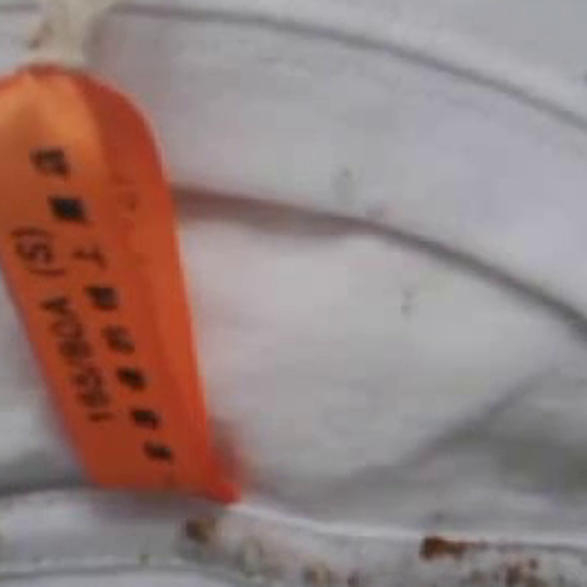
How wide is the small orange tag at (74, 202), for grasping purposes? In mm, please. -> 16 mm.
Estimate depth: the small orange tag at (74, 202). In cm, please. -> 9.6 cm.
